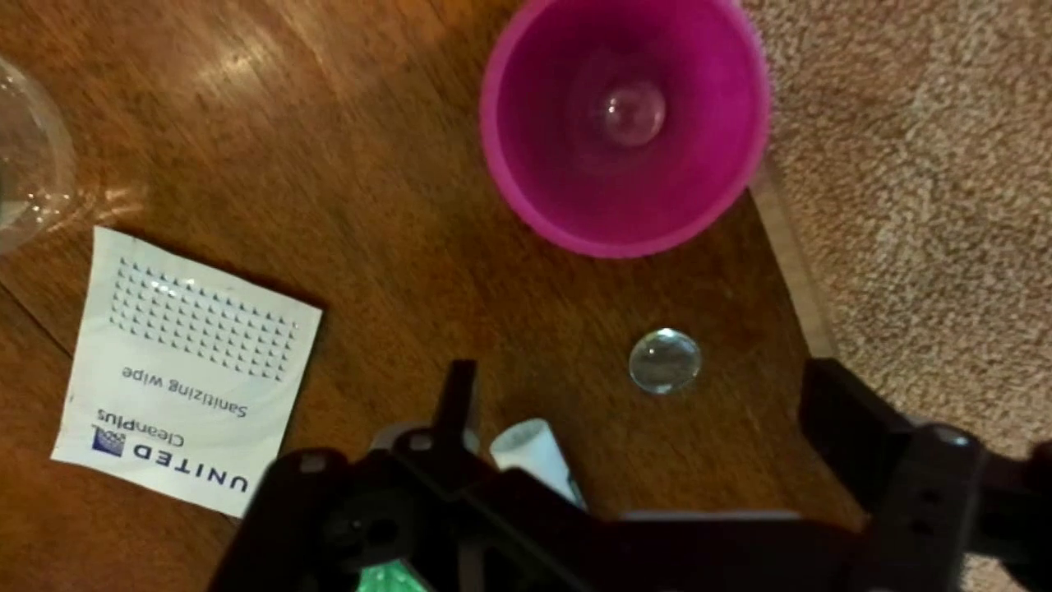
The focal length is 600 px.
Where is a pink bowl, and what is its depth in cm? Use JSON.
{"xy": [605, 242], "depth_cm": 13.7}
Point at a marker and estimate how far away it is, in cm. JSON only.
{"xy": [539, 457], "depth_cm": 17.5}
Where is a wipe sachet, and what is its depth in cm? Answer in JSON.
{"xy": [188, 371], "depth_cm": 17.9}
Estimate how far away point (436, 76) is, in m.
0.152
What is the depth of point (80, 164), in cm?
16.1
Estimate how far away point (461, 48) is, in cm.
15.0
